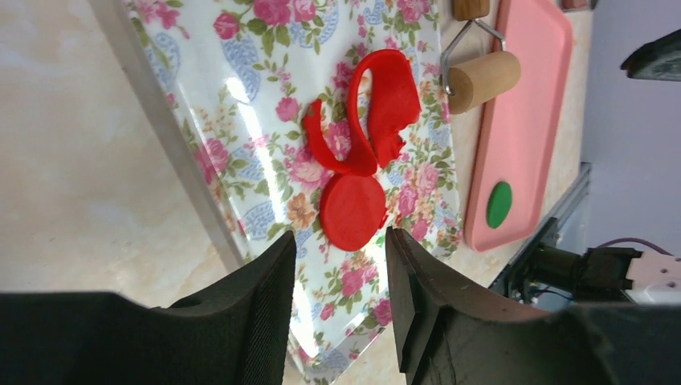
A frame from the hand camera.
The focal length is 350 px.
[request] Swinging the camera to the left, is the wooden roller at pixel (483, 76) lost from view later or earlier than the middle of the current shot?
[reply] Earlier.
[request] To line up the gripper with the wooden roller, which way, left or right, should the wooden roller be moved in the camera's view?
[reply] Left.
